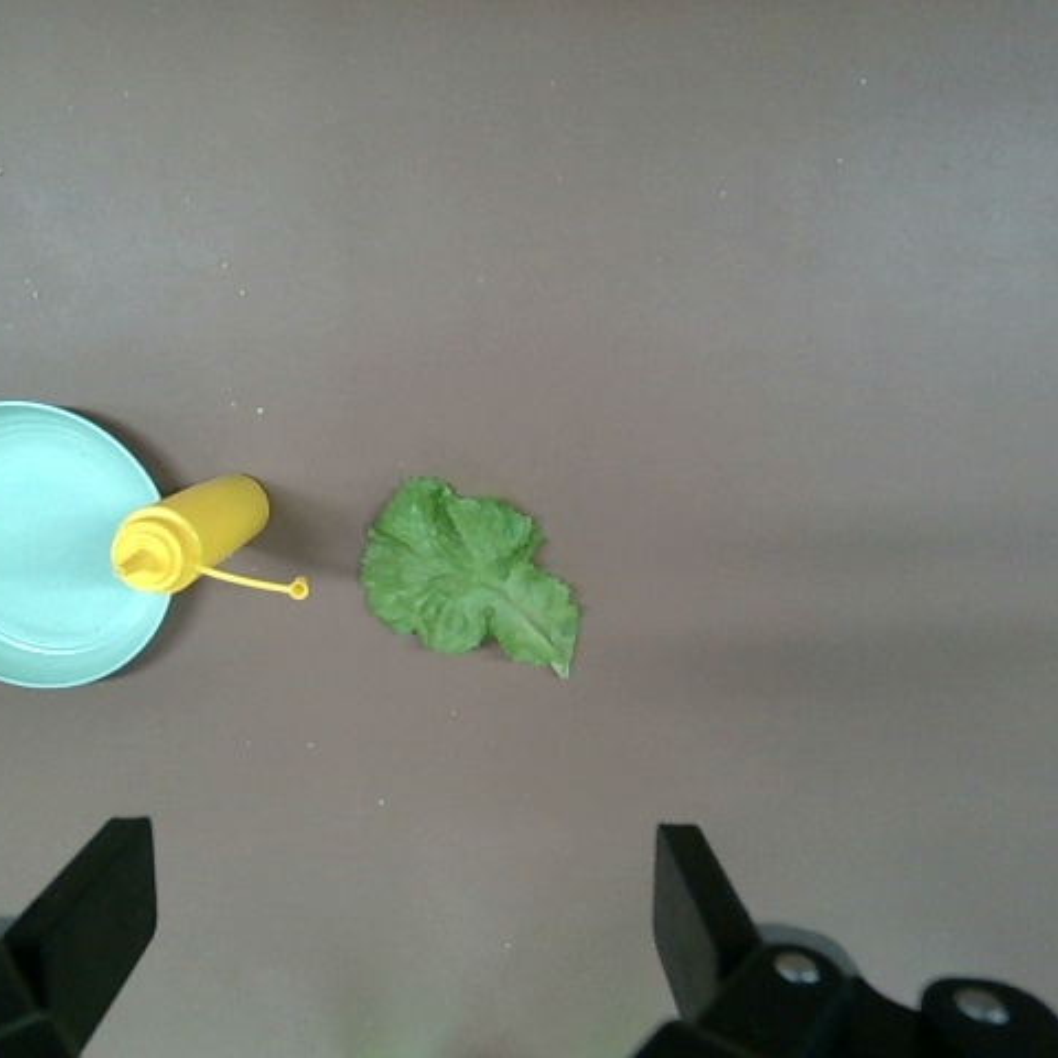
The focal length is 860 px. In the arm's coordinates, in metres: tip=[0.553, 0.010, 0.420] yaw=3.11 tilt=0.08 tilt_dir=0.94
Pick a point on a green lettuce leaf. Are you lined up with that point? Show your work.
Green lettuce leaf: at (450, 574)
Going straight down, the gripper lands at: (473, 512)
Gap right in the image ≈ -0.017 m
Gap up in the image ≈ -0.043 m
Image right, in the arm's axes = (cos(yaw), sin(yaw)) = (cos(3.11), sin(3.11)) = (-1.000, 0.032)
Image up, in the arm's axes = (-sin(yaw), cos(yaw)) = (-0.032, -1.000)
Move = gap right * image right + gap up * image up = -0.017 * (-1.000, 0.032) + (-0.043) * (-0.032, -1.000) = (0.018, 0.042) m
Goal = tip + move = (0.553, 0.010) + (0.018, 0.042) = (0.571, 0.052) m
Length of the move = sqrt(0.018^2 + 0.042^2) = 0.046 m
Lined up (within 0.02 m)? 0.046 >= 0.02, so no
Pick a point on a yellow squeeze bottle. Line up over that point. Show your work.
Yellow squeeze bottle: at (170, 545)
Going straight down, the gripper lands at: (473, 512)
Gap right in the image ≈ -0.151 m
Gap up in the image ≈ 0.005 m, ignoring height (the point only appears below the landing spot because of the viewpoint)
Image right, in the arm's axes = (cos(yaw), sin(yaw)) = (cos(3.11), sin(3.11)) = (-1.000, 0.032)
Image up, in the arm's axes = (-sin(yaw), cos(yaw)) = (-0.032, -1.000)
Move = gap right * image right + gap up * image up = -0.151 * (-1.000, 0.032) + 0.005 * (-0.032, -1.000) = (0.151, -0.010) m
Goal = tip + move = (0.553, 0.010) + (0.151, -0.010) = (0.704, 0.000) m
Length of the move = sqrt(0.151^2 + (-0.010)^2) = 0.151 m
Lined up already (within 0.02 m)? 0.151 >= 0.02, so no
